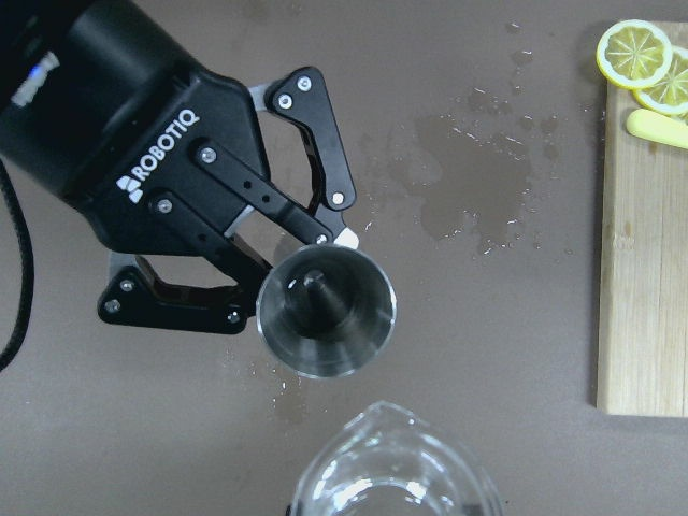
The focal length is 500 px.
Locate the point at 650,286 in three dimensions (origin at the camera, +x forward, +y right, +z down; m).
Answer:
(0.410, 0.252, 0.025)

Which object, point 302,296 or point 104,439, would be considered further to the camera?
point 104,439

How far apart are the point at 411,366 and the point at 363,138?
201mm

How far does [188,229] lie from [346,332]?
0.077 m

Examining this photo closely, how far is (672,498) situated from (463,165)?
337mm

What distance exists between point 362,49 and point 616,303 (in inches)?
11.94

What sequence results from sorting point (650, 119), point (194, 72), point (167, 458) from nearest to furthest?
1. point (194, 72)
2. point (650, 119)
3. point (167, 458)

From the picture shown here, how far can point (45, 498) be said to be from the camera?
431mm

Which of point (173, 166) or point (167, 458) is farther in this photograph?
point (167, 458)

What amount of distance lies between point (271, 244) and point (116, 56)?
0.269 metres

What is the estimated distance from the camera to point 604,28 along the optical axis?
42.9 cm

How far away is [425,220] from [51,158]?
1.005 feet

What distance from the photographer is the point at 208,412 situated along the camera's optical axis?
43.0 centimetres

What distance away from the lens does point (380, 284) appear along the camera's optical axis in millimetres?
183

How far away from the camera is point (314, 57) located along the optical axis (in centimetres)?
43.3

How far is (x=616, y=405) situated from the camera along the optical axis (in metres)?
0.409

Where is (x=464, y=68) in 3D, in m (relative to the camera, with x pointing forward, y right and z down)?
(0.431, 0.104, -0.163)

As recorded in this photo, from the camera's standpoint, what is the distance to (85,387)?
16.99 inches

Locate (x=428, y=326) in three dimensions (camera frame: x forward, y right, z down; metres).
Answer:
(0.428, 0.072, 0.060)

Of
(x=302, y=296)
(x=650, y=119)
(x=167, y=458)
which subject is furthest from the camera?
(x=167, y=458)

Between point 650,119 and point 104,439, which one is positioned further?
point 104,439

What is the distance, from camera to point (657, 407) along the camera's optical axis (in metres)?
0.408

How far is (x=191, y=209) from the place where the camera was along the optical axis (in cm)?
20.2
